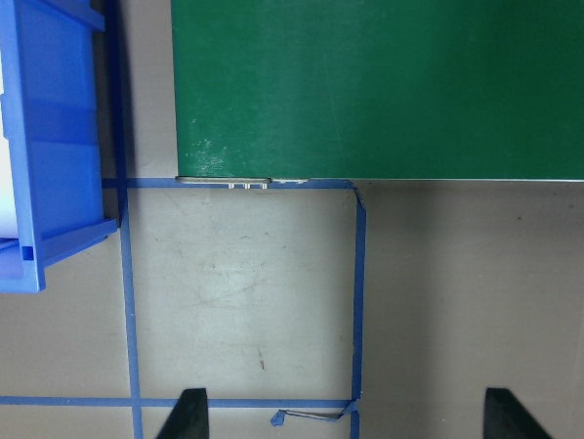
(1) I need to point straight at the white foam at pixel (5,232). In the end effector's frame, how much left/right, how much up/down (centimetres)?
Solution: Left by 32 cm and up by 3 cm.
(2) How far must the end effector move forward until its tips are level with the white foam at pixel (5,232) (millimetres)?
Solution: 290 mm.
